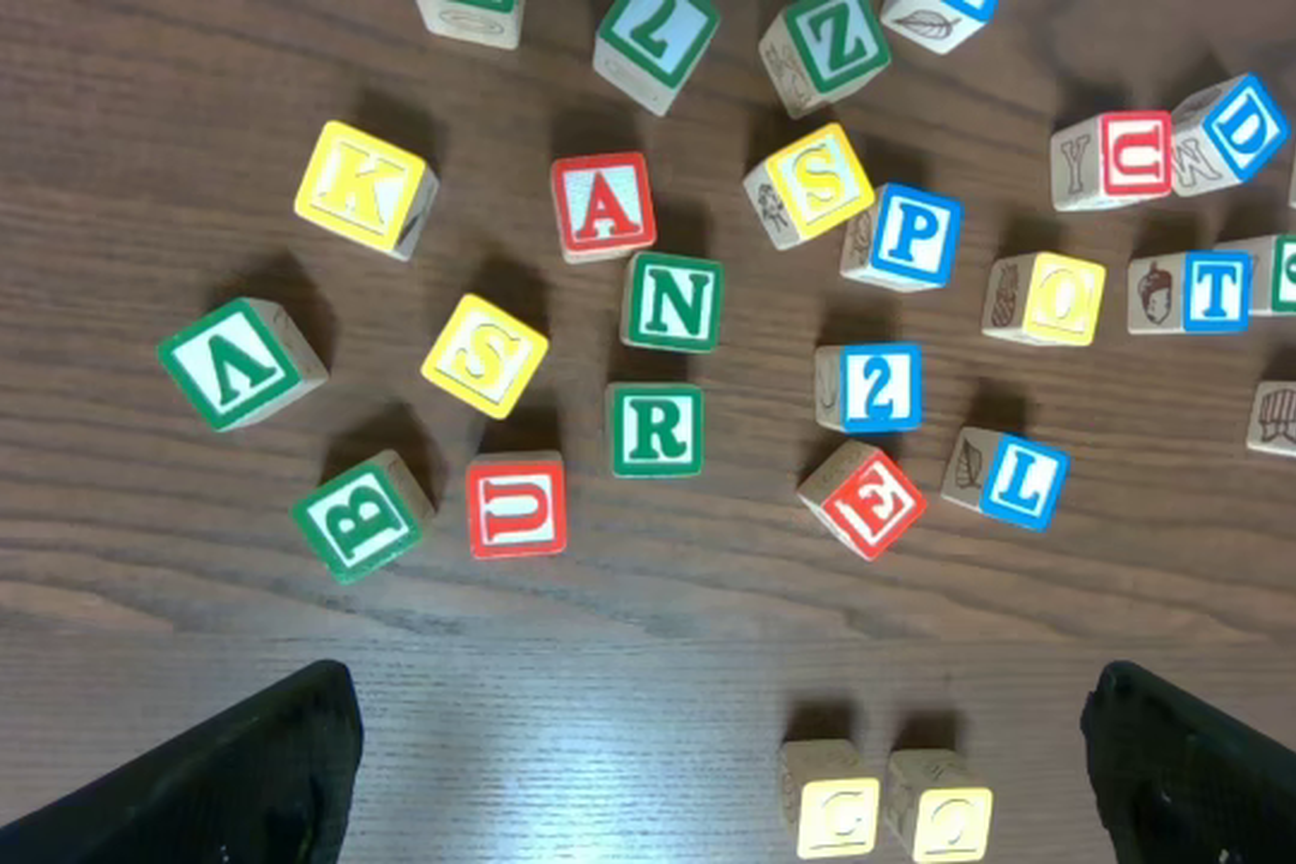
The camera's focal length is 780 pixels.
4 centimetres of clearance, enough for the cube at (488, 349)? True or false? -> true
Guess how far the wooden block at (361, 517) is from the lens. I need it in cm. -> Looks like 24.2 centimetres.
